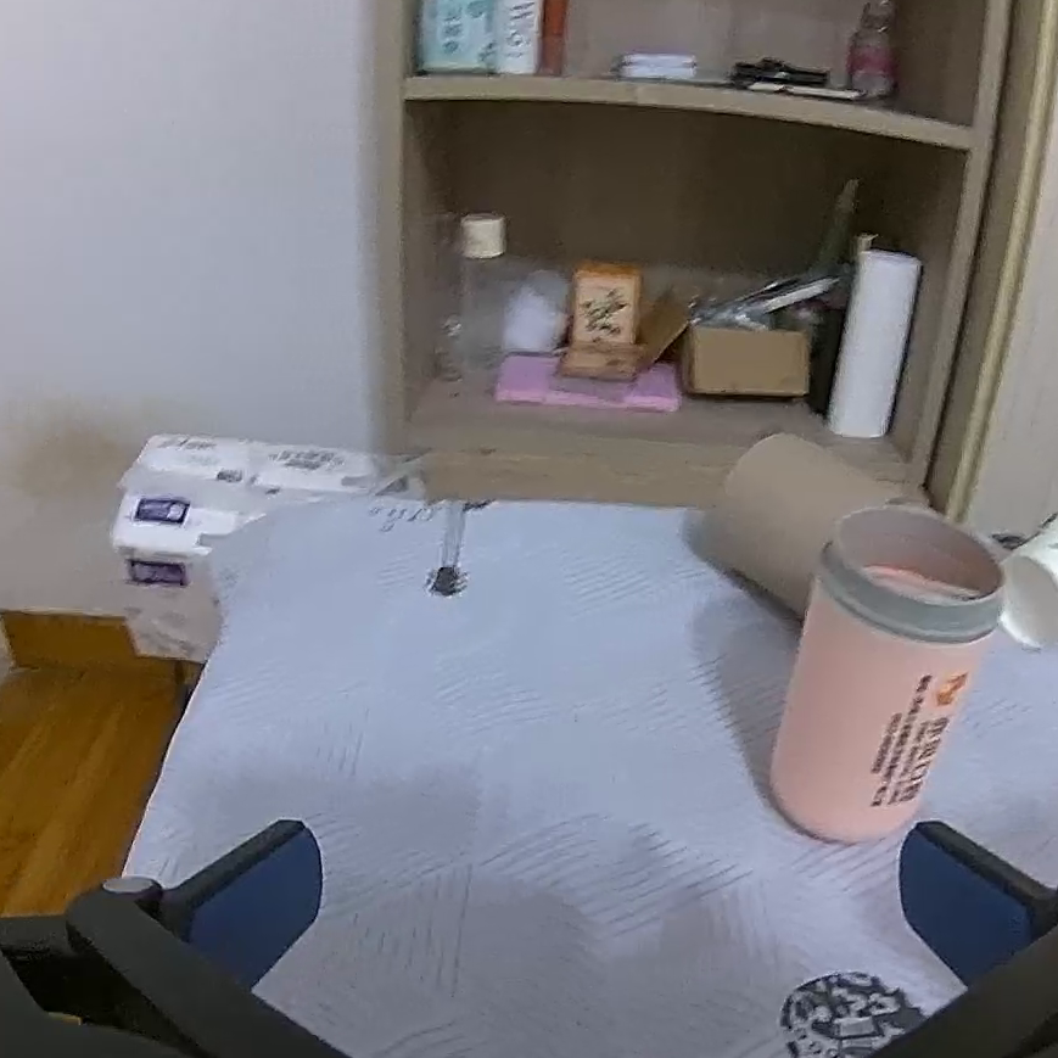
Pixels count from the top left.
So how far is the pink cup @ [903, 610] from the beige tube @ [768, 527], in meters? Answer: 0.163
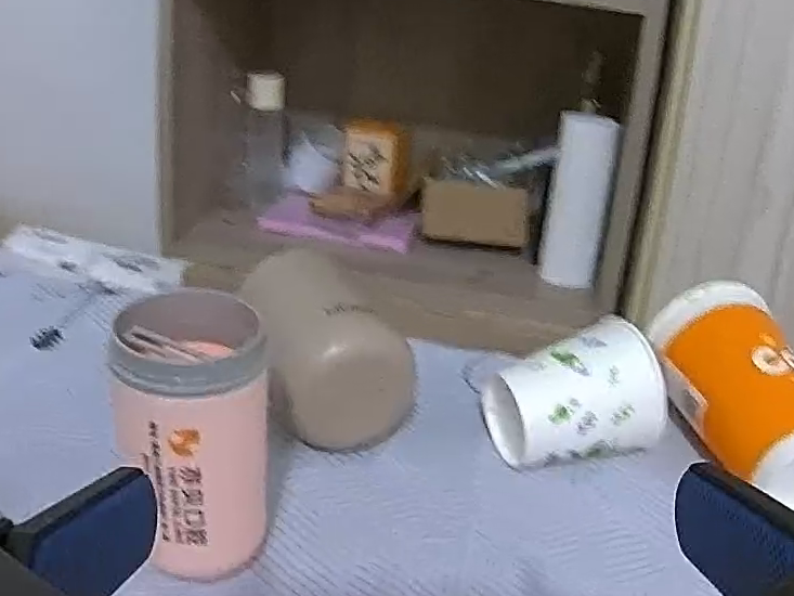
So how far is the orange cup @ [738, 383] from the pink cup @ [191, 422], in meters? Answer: 0.287
